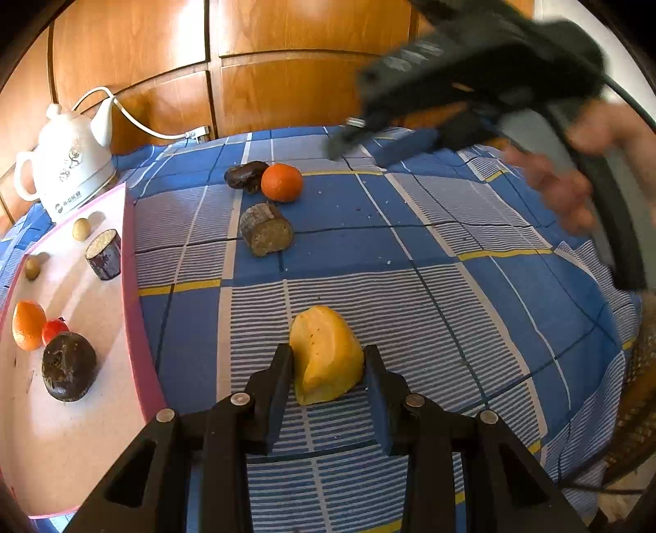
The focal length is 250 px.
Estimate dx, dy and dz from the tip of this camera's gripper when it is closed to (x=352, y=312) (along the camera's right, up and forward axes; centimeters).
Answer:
(1.6, 1.9, 1.9)

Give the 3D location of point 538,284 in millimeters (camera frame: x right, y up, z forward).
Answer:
(198, 2, 173)

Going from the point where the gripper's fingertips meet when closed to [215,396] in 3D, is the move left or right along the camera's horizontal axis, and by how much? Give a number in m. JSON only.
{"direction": "left", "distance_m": 0.055}

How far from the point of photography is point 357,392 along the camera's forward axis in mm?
115

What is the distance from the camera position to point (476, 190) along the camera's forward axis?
289 mm

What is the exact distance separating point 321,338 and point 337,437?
0.047m

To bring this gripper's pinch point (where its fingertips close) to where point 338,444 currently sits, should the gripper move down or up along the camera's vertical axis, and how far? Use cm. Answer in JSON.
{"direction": "down", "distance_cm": 3.7}

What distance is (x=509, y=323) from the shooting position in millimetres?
144

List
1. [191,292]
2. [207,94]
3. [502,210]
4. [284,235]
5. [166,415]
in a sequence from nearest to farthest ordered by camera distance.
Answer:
[166,415] → [191,292] → [284,235] → [502,210] → [207,94]

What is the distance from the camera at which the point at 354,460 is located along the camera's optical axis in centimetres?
9.3

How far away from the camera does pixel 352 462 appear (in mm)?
92

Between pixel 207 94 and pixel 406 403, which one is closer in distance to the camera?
pixel 406 403

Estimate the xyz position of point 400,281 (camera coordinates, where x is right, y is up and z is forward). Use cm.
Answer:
(5.1, 0.4, 16.9)

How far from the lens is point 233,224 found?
0.204 meters

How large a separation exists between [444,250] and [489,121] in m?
0.118

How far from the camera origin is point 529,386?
11.1cm

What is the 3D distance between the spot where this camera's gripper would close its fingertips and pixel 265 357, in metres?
0.032

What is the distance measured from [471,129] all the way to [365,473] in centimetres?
20.5

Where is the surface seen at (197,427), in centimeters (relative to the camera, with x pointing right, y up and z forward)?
(-4.1, -4.5, 6.4)

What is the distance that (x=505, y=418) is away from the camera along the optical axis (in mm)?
100

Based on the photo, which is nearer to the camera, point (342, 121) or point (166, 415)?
point (166, 415)

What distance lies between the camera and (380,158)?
0.604ft

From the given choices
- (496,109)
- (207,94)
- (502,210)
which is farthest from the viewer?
(207,94)

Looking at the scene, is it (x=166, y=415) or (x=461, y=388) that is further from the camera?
(x=461, y=388)

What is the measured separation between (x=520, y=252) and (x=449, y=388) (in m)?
0.183

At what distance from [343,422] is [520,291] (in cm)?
17.6

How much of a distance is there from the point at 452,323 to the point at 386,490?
10.7 centimetres
